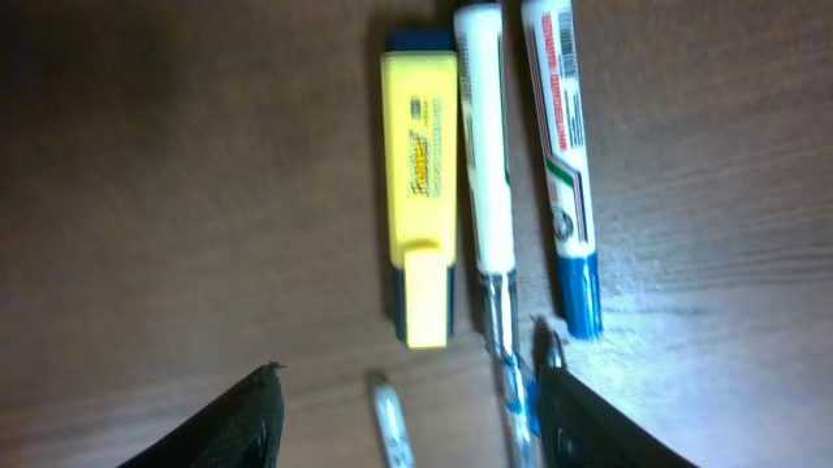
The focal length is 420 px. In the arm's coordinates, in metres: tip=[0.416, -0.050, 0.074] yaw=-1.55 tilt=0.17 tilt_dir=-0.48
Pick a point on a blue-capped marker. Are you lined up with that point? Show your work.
Blue-capped marker: pixel (553, 77)
Spot straight below the gripper: (399, 275)
Gap right in the picture ≈ 0.052 m
Gap up in the picture ≈ 0.071 m
Picture right, in the arm's axes = (cos(yaw), sin(yaw)) = (cos(-1.55), sin(-1.55)) = (0.021, -1.000)
Picture up, in the arm's axes = (-sin(yaw), cos(yaw)) = (1.000, 0.021)
Move = gap right × picture right + gap up × picture up = 0.052 × (0.021, -1.000) + 0.071 × (1.000, 0.021) = (0.072, -0.051) m
New position = tip + move = (0.416, -0.050) + (0.072, -0.051) = (0.488, -0.101) m
Length of the move = √(0.072² + (-0.051)²) = 0.088 m
Lined up (within 0.02 m)? 0.088 ≥ 0.02, so no
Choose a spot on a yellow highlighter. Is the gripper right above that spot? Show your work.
Yellow highlighter: pixel (421, 57)
Spot straight below the gripper: (399, 275)
Gap right in the picture ≈ 0.008 m
Gap up in the picture ≈ 0.077 m
Picture right, in the arm's axes = (cos(yaw), sin(yaw)) = (cos(-1.55), sin(-1.55)) = (0.021, -1.000)
Picture up, in the arm's axes = (-sin(yaw), cos(yaw)) = (1.000, 0.021)
Move = gap right × picture right + gap up × picture up = 0.008 × (0.021, -1.000) + 0.077 × (1.000, 0.021) = (0.077, -0.006) m
New position = tip + move = (0.416, -0.050) + (0.077, -0.006) = (0.493, -0.056) m
Length of the move = √(0.077² + (-0.006)²) = 0.077 m
Lined up (within 0.02 m)? 0.077 ≥ 0.02, so no
